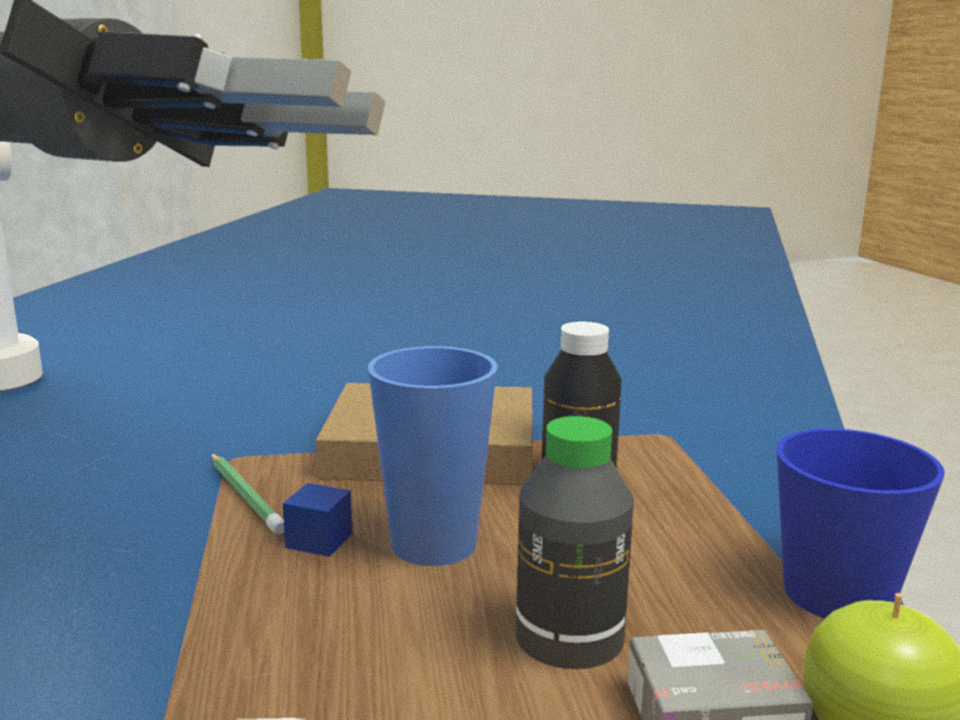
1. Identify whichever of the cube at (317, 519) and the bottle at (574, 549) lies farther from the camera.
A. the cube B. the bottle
A
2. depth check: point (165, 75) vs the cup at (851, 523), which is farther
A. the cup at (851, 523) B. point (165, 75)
A
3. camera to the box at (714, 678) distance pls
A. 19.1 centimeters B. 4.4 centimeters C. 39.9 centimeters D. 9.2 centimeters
C
